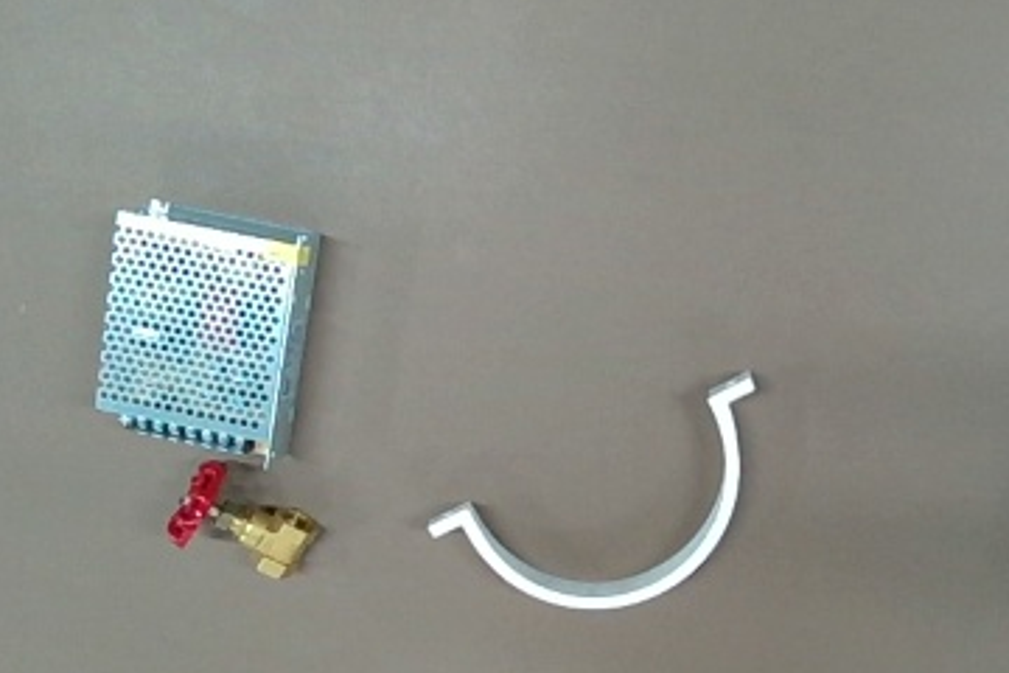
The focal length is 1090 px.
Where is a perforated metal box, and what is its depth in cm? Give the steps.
Position in the image: (208, 293)
Edge pixels: (186, 441), (221, 213)
Span in the image = √((221 − 186)² + (441 − 213)²) = 231 px
Physical span ≈ 12.5 cm
Depth = focal length × physical span ÷ span in the image = 1090 × 12.5 ÷ 231 = 59.0 cm
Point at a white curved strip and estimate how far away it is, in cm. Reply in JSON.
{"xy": [651, 581], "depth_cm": 61.1}
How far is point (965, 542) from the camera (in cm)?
62.2
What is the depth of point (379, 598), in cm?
64.0
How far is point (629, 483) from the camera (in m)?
0.62
